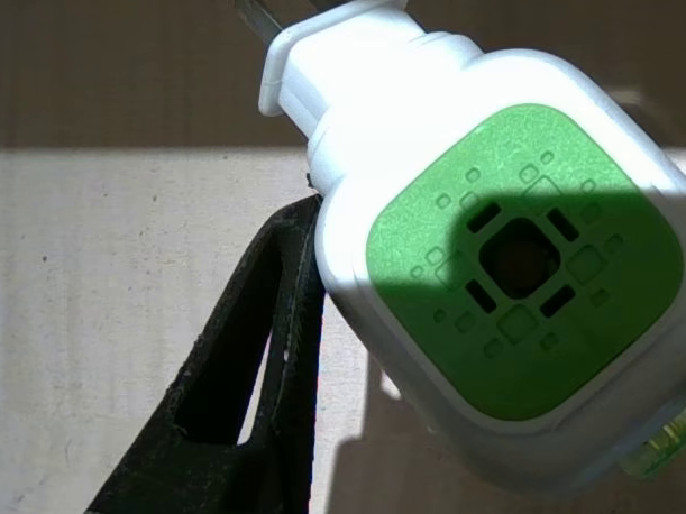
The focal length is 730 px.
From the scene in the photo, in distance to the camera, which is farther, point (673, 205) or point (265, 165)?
point (265, 165)

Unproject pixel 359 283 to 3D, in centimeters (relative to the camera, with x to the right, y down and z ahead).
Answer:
(0.2, 0.3, 9.7)

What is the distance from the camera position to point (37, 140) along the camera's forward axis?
24.4 cm

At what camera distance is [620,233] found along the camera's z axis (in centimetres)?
9.0

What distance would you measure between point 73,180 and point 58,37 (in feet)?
0.16

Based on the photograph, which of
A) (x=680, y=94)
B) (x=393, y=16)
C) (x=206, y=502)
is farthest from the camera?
(x=680, y=94)

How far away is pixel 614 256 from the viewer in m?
0.09

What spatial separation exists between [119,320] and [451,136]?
15.5 centimetres

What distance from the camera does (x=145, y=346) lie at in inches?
8.82

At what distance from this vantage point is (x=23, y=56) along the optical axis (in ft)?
0.83

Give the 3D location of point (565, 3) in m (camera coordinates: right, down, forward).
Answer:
(0.063, -0.072, 0.199)

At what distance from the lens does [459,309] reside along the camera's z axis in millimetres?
93

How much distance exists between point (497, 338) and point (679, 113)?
12.8 cm

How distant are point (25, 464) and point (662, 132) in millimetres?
208

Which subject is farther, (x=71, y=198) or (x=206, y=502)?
(x=71, y=198)

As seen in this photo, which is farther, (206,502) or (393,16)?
(393,16)

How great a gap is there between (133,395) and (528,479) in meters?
0.16

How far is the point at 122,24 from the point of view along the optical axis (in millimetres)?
242

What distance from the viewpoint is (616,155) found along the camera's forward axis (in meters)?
0.09

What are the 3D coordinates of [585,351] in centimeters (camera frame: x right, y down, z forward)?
(3.0, 1.2, 8.8)

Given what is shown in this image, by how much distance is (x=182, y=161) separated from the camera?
22.7 cm

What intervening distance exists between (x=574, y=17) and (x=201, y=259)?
0.420ft

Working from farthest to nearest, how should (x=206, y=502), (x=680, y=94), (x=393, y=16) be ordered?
1. (x=680, y=94)
2. (x=393, y=16)
3. (x=206, y=502)
